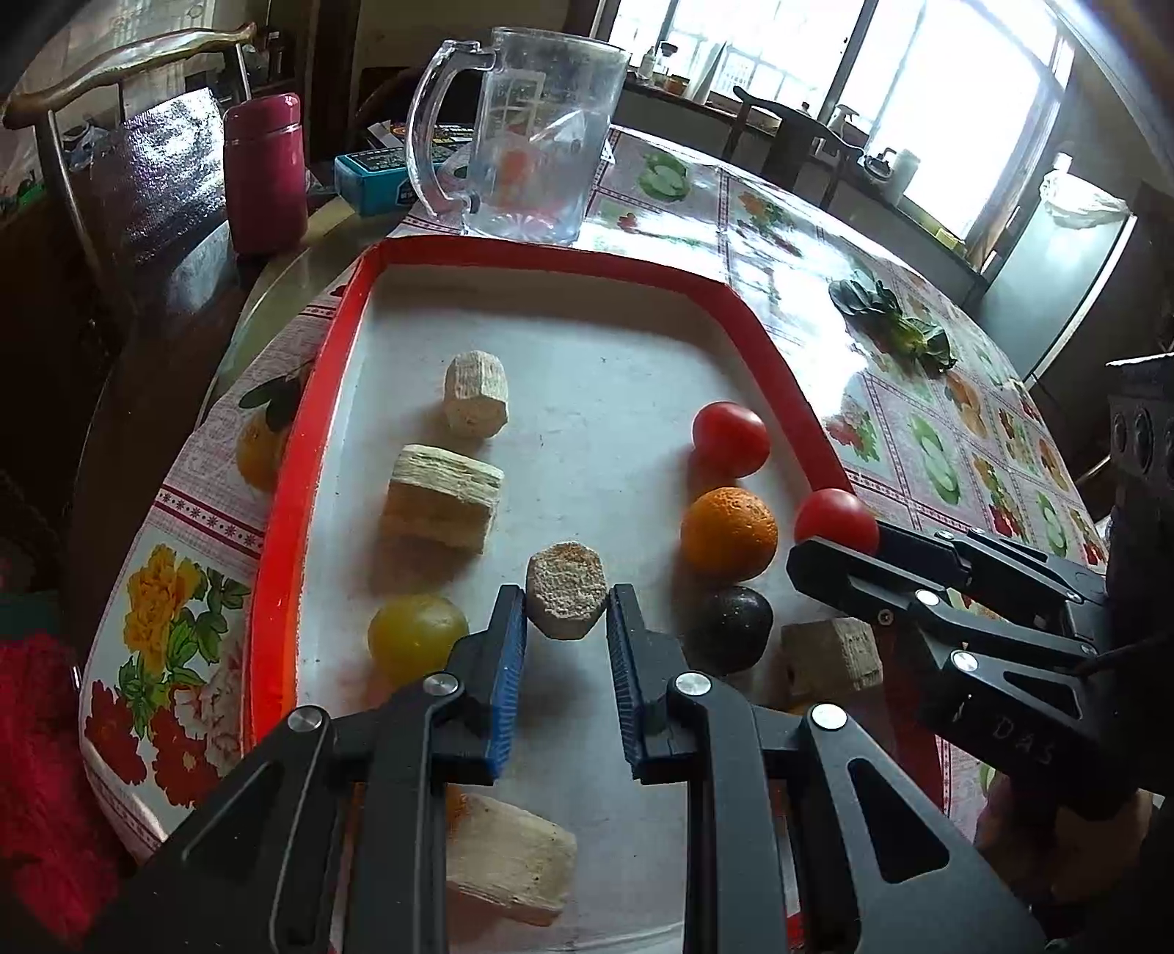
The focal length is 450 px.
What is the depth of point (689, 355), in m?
0.234
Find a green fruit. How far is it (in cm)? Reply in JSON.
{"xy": [413, 634], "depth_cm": 10.4}
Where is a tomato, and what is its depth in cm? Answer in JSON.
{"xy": [731, 439], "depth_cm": 17.1}
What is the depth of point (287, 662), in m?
0.096
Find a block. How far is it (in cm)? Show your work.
Position in the image: (442, 494)
Edges: (390, 483), (495, 509)
Apparent size = sqrt((495 - 390)^2 + (509 - 483)^2) = 108 px
True size ≈ 3.2 cm
Depth = focal length * true size / apparent size = 450 * 3.2 / 108 = 13.3 cm
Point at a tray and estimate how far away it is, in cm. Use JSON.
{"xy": [613, 349], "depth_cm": 22.0}
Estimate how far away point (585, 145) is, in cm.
21.0
